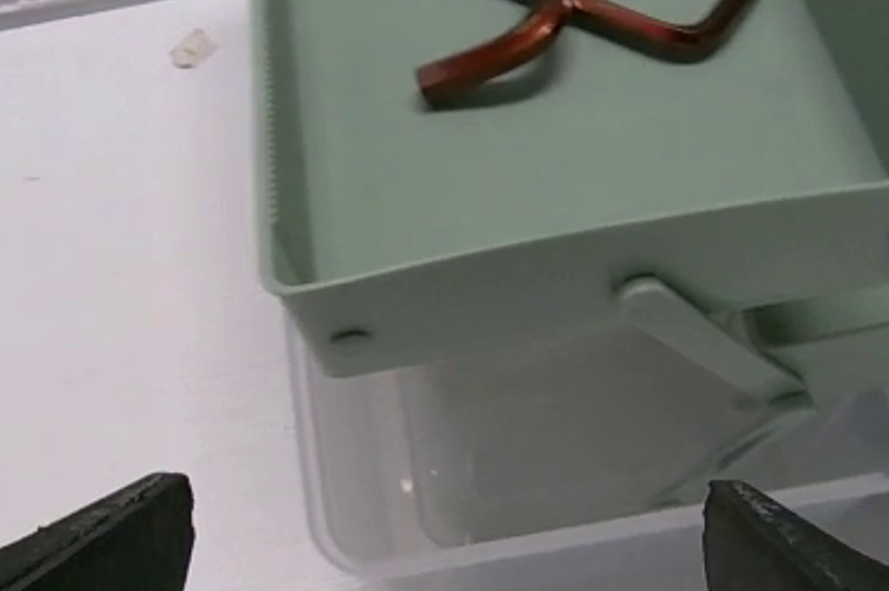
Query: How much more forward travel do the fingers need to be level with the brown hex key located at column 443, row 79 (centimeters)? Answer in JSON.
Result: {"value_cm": 15.5}
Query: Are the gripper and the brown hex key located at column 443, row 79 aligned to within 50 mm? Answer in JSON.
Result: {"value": true}
